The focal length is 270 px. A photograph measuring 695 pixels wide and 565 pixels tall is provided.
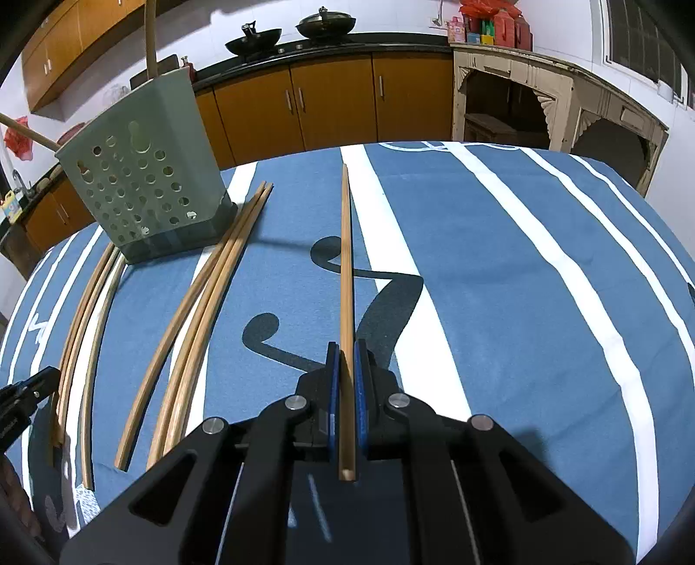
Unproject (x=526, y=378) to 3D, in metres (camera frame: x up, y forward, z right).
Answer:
(-0.050, 0.109, 0.093)

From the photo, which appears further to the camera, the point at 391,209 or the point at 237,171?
the point at 237,171

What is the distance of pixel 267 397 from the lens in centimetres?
12.0

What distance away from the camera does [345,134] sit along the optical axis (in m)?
1.214

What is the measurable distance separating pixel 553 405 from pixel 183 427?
194mm

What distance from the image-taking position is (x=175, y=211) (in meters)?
0.176

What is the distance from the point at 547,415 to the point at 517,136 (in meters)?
1.129

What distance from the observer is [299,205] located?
0.739ft

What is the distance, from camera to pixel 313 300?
15.7 centimetres

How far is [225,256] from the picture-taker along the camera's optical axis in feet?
0.606

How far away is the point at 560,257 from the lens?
6.25 inches

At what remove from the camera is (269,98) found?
1009 millimetres

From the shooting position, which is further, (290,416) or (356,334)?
(356,334)

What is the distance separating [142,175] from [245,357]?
0.504ft

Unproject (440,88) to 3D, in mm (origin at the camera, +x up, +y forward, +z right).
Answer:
(967, 1023, 466)

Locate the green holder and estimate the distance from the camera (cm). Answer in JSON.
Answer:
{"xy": [147, 183], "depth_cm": 15.0}

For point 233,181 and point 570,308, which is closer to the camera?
point 570,308

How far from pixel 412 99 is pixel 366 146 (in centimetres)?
111.6
